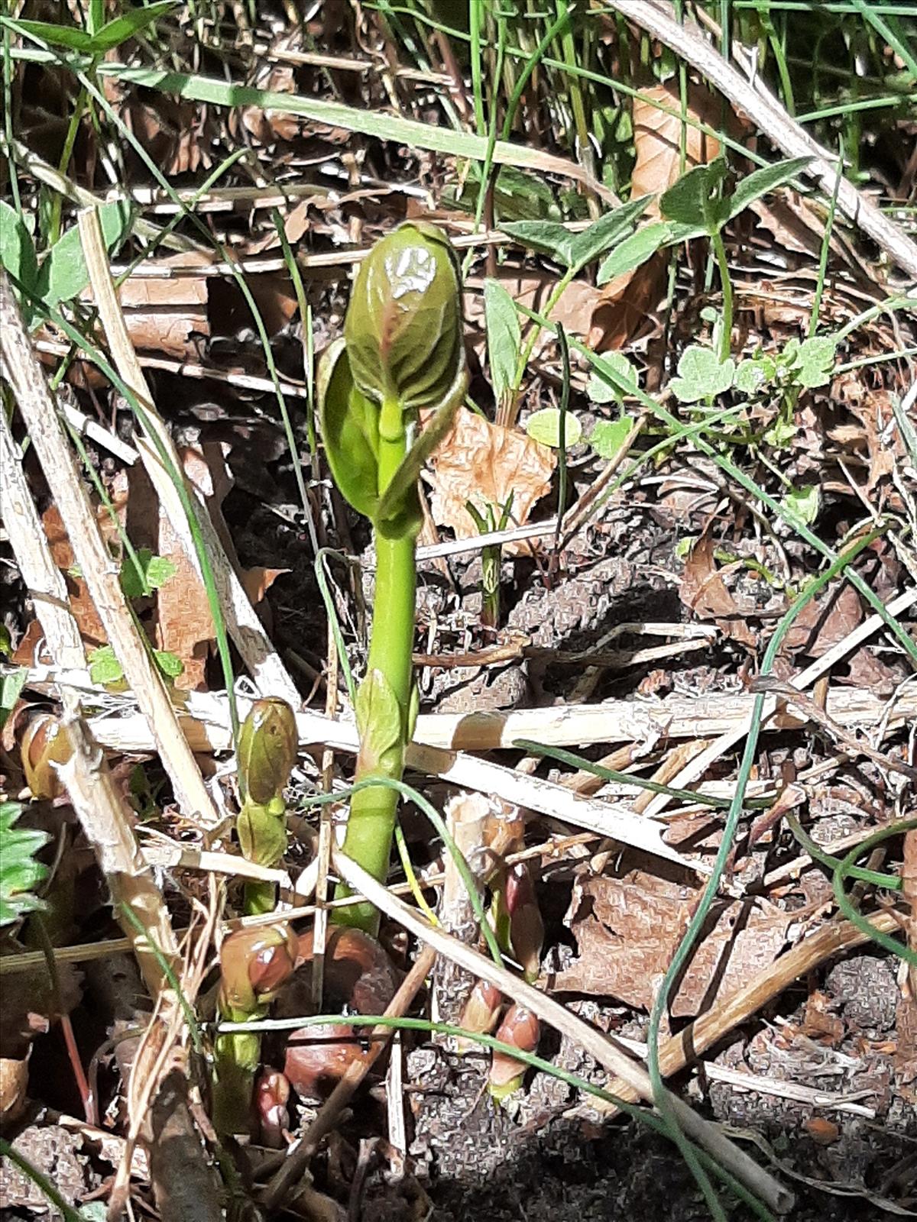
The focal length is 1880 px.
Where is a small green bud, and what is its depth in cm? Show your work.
Pixel: (407, 324)
Endpoints: (397, 439), (415, 221)
Apparent size = √((415 − 397)² + (439 − 221)²) = 219 px
Actual size ≈ 3.9 cm
Depth = focal length × actual size ÷ apparent size = 1880 × 3.9 ÷ 219 = 33.5 cm
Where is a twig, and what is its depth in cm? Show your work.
Pixel: (757, 995)
Endpoints: (610, 1110), (889, 912)
Apparent size = √((889 − 610)² + (1110 − 912)²) = 342 px
Actual size ≈ 7.2 cm
Depth = focal length × actual size ÷ apparent size = 1880 × 7.2 ÷ 342 = 39.6 cm
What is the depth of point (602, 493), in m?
0.491
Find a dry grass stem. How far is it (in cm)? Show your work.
Pixel: (168, 490)
Endpoints: (79, 215), (293, 706)
Apparent size = √((293 − 79)² + (706 − 215)²) = 536 px
Actual size ≈ 12.6 cm
Depth = focal length × actual size ÷ apparent size = 1880 × 12.6 ÷ 536 = 44.2 cm
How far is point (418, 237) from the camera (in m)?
0.330
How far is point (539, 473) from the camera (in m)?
0.493
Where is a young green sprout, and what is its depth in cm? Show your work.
Pixel: (382, 486)
Endpoints: (367, 926), (411, 223)
Apparent size = √((411 − 367)² + (926 − 223)²) = 704 px
Actual size ≈ 13.3 cm
Depth = focal length × actual size ÷ apparent size = 1880 × 13.3 ÷ 704 = 35.5 cm
